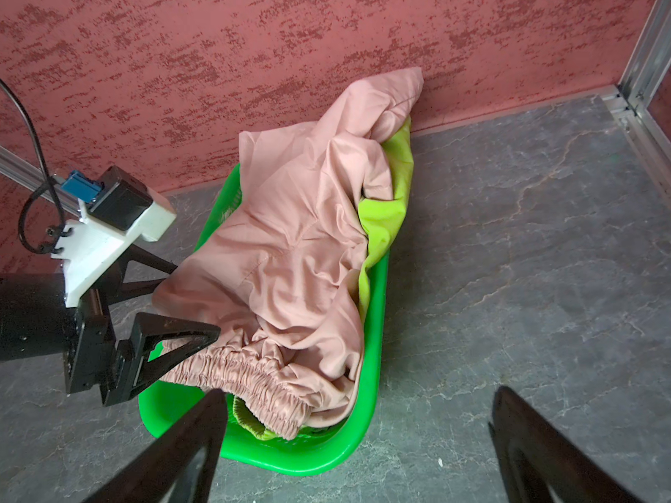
Of the two, the gathered waistband at pixel column 235, row 371 and the bright green basket at pixel column 349, row 441, which is closest to the camera? Reply in plain English.
Answer: The bright green basket is nearer the lens.
So how far away from us is the point at column 388, row 234 in this picture? Reply in plain English.
Answer: 26.6 cm or so.
Find which of the point at column 343, row 449 and the back wall at pixel column 173, row 64 lies farther from the camera. Reply in plain English.
Answer: The more distant is the back wall at pixel column 173, row 64.
